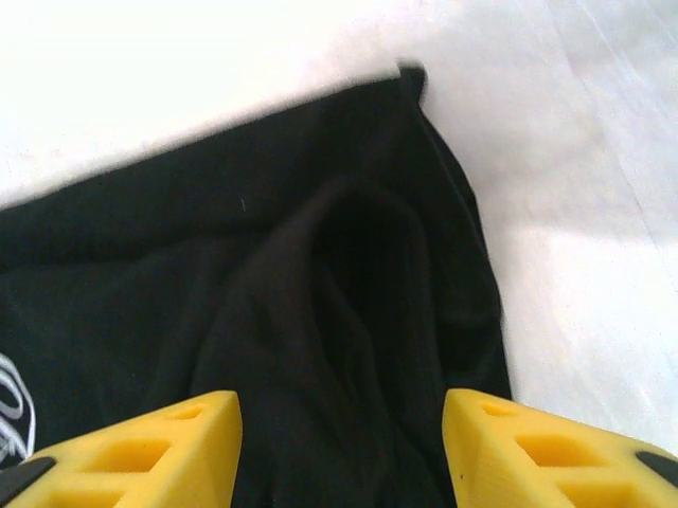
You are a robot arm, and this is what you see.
From the viewpoint of this photo, pixel (136, 204) is 16.7 cm away.
The real-world distance between pixel (206, 342) and pixel (259, 366) is approximately 2.3 cm.
The depth of pixel (259, 366) is 14.5 cm.
Out of pixel (582, 30) and pixel (202, 423), the one further from the camera is pixel (582, 30).
Weighing pixel (483, 401) against pixel (206, 342) for camera distance, the nearer is pixel (483, 401).
The Euclidean distance from pixel (202, 423) to pixel (586, 156) measures 12.5 cm.
Seen from the camera, pixel (586, 156) lies at a depth of 12.3 cm.
Pixel (483, 401) and pixel (136, 204) sit about 14.7 cm from each other.
